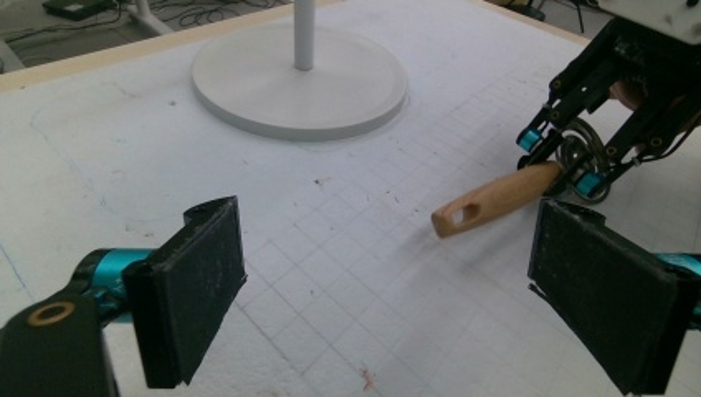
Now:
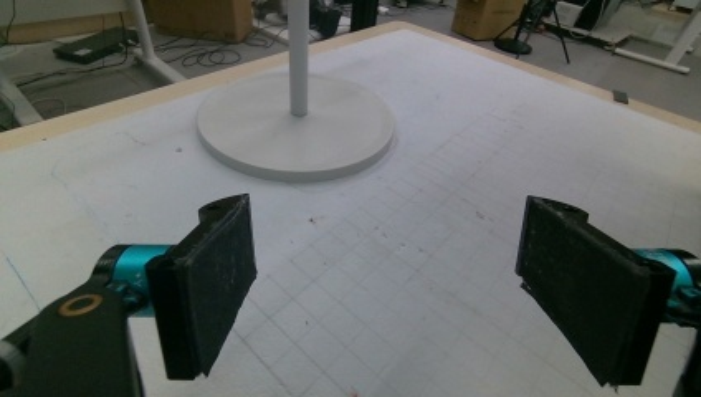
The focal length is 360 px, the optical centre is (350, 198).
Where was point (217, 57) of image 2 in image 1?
[216, 16]
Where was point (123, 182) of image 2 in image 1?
[110, 136]
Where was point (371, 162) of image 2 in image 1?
[381, 122]
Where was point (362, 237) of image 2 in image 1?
[372, 201]
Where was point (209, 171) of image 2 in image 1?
[205, 126]
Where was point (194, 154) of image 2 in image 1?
[188, 108]
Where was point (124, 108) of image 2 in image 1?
[112, 57]
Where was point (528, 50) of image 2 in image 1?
[541, 17]
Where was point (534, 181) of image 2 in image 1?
hidden
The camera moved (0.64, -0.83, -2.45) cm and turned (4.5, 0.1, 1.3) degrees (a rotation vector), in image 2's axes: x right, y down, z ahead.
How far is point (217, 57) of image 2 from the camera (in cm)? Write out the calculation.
Match in image 1: (216, 16)
Lens distortion: small
Without the rotation = (216, 16) rotated by (-4.5, -0.1, -1.3) degrees = (216, 53)
Disparity in y = 53 - 57 = -4 px, too small to triangulate
Depth by eye ≈ 196.9 cm
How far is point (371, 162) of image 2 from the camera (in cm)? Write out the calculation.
Match in image 1: (381, 122)
Lens distortion: small
Without the rotation = (381, 122) rotated by (-4.5, -0.1, -1.3) degrees = (379, 150)
Disparity in y = 150 - 162 = -12 px
Pixels from centre = 150 - 198 = -48 px
Depth = (focal length * move down - pixels from centre * move ahead) / disparity = (360 * (-0.83) - (-48) * (-2.45)) / (-12) = (-298.8 - 117.6) / (-12) = -416.4 / (-12) = 34.7 cm
